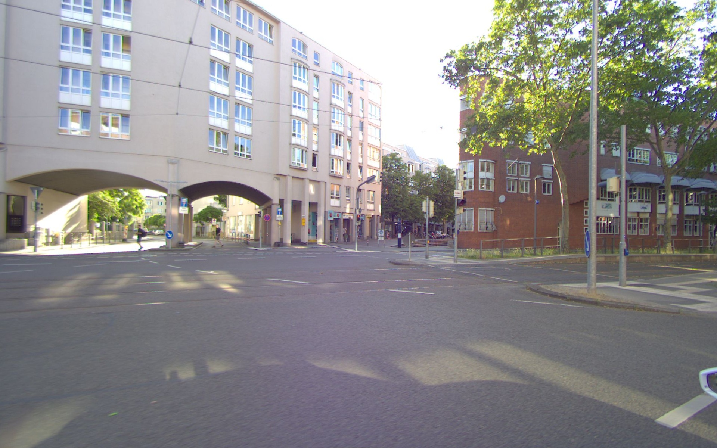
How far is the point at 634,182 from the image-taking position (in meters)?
45.9

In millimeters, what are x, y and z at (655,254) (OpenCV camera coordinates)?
(18238, 1669, 22799)

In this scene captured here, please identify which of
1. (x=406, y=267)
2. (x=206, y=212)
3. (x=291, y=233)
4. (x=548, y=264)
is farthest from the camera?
(x=206, y=212)

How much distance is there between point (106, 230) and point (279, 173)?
86.6 feet

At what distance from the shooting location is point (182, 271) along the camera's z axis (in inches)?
455

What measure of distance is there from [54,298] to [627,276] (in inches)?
624

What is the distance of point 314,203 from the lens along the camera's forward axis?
1620 inches

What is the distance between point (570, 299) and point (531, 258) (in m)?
12.0

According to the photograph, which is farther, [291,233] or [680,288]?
[291,233]

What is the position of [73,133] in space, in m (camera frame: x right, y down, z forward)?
(-19.58, -6.07, 24.97)

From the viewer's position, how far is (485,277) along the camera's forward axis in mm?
11597

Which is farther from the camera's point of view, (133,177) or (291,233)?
(291,233)

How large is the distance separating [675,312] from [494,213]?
1318 inches

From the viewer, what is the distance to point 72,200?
34148mm

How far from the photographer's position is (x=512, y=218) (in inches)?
1572

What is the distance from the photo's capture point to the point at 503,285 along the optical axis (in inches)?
378

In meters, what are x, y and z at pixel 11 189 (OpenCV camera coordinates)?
(-23.41, -2.40, 24.59)

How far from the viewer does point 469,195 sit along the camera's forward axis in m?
38.7

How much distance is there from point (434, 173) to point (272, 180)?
48.4 metres

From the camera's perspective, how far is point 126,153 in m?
26.0

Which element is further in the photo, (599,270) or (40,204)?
(40,204)

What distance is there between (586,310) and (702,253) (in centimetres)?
2586

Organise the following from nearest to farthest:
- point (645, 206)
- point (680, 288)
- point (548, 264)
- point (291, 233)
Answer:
point (680, 288) < point (548, 264) < point (291, 233) < point (645, 206)
